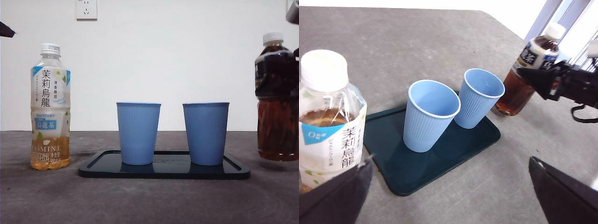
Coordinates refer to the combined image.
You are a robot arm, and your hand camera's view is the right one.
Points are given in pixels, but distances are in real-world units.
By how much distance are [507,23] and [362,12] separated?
37.51 inches

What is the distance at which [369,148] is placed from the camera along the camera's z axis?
35.5cm

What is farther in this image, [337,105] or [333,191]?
[337,105]

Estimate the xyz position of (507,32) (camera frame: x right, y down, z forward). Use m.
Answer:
(0.266, -0.359, 0.976)

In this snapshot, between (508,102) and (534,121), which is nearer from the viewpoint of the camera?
(508,102)

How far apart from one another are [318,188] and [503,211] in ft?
1.090

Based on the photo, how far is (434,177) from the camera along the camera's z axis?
1.161 feet

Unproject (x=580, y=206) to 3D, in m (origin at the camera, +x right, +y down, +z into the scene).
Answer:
(0.048, 0.035, 0.078)

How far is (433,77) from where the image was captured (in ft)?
1.830

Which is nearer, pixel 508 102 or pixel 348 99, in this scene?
pixel 348 99

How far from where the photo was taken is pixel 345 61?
0.541ft

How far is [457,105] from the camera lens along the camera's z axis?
34.3 cm

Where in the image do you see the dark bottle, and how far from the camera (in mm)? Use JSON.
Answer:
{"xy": [515, 91], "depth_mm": 469}

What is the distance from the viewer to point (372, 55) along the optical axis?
53.7 centimetres

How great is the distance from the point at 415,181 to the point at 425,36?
0.498m

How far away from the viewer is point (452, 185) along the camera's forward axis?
1.184 ft

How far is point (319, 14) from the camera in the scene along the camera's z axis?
58.5cm

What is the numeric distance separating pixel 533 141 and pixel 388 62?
0.403 metres
